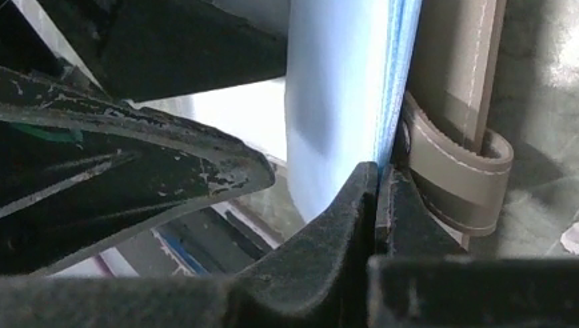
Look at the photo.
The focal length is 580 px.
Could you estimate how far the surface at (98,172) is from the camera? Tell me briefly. The depth of the surface at (98,172) is 6.6 inches.
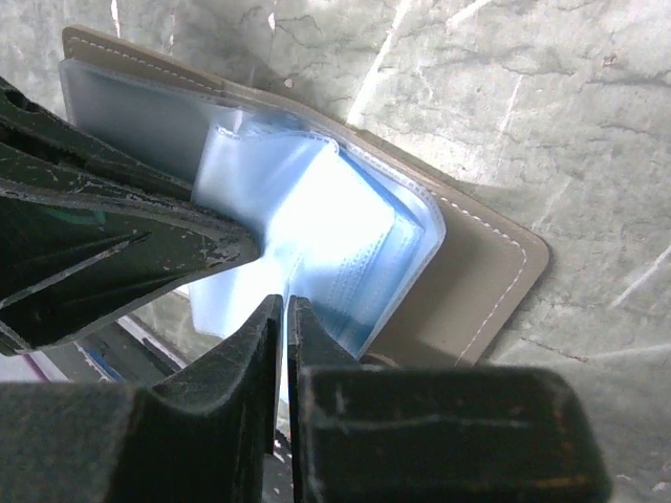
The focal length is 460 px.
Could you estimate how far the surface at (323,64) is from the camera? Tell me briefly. The depth of the surface at (323,64) is 4.9 inches.
